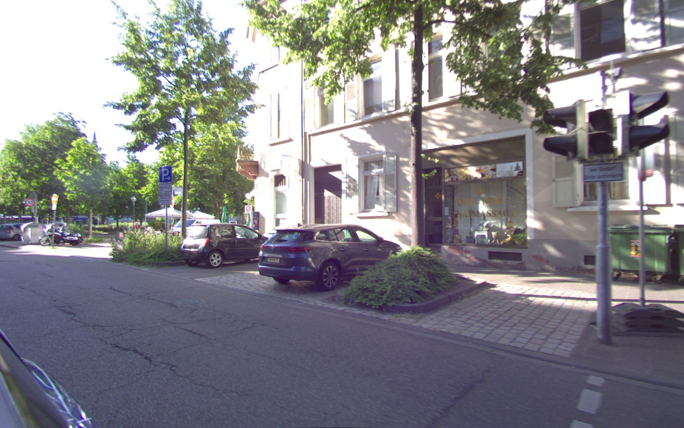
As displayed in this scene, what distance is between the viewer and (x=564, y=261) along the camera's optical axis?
1003 centimetres

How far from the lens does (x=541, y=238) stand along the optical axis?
10469mm

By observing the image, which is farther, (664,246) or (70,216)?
(70,216)

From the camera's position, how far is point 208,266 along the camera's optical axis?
11.7 m

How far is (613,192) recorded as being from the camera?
9777 millimetres

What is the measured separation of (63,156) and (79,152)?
242cm

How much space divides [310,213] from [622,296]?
11878 millimetres

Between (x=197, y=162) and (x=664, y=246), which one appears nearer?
(x=664, y=246)

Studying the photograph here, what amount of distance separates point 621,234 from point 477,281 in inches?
137

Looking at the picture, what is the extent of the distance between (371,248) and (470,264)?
453 cm

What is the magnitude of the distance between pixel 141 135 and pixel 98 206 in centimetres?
2178

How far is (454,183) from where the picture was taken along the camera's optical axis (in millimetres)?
12278

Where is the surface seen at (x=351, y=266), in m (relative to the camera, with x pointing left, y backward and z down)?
(-0.36, -8.60, 1.27)

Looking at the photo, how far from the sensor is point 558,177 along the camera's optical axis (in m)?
10.2

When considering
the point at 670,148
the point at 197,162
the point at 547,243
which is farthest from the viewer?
the point at 197,162

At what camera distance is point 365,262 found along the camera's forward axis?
8.86 meters

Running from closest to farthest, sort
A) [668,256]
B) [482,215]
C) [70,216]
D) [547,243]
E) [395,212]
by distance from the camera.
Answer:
[668,256] → [547,243] → [482,215] → [395,212] → [70,216]

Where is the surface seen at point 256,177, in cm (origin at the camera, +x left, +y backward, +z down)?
(447, -1975, -190)

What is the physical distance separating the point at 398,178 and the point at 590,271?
6.69 m

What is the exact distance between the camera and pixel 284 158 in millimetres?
17852

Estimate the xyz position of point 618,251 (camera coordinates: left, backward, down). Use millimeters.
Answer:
(-6860, -8655, 918)

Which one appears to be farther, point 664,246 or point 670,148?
point 670,148

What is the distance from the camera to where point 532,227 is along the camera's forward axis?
10619 millimetres
